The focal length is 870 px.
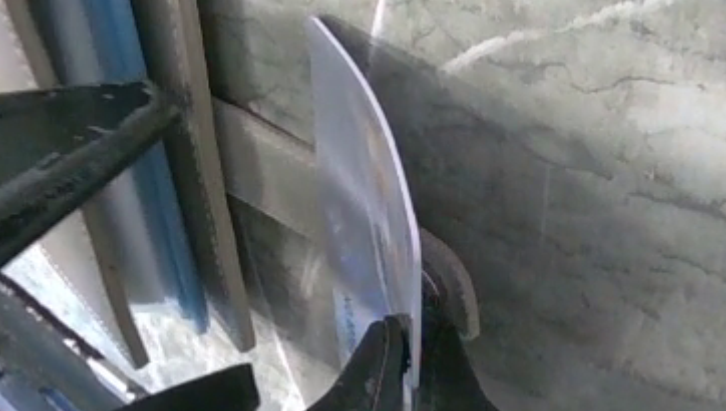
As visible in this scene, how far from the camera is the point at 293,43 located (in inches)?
5.57

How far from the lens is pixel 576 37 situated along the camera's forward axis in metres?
0.100

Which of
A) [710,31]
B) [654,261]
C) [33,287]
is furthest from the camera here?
[33,287]

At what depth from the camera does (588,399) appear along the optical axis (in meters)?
0.132

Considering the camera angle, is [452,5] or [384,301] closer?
[452,5]

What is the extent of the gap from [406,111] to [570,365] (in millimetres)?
46

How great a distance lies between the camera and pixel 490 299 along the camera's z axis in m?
0.138

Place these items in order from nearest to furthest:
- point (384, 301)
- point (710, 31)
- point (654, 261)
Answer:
point (710, 31), point (654, 261), point (384, 301)

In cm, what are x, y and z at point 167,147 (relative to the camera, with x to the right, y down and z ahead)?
(-3.7, -1.1, 17.1)

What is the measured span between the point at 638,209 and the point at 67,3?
0.105 metres

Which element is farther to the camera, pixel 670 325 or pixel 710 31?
pixel 670 325

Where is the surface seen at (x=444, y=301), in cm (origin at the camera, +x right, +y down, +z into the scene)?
(1.4, 1.6, 14.4)

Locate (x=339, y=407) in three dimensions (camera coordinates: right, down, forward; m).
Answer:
(-0.002, 0.024, 0.102)

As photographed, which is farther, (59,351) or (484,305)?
(59,351)

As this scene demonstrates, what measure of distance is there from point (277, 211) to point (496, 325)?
51 mm

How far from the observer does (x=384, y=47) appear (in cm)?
12.6

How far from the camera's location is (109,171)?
13.8 centimetres

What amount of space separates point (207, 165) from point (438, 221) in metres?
0.053

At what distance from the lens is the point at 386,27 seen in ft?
0.406

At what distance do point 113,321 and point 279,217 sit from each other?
5.1 centimetres

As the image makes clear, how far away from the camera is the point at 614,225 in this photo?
11.1 centimetres

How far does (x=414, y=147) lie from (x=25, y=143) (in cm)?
5.9

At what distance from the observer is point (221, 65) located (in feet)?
0.530
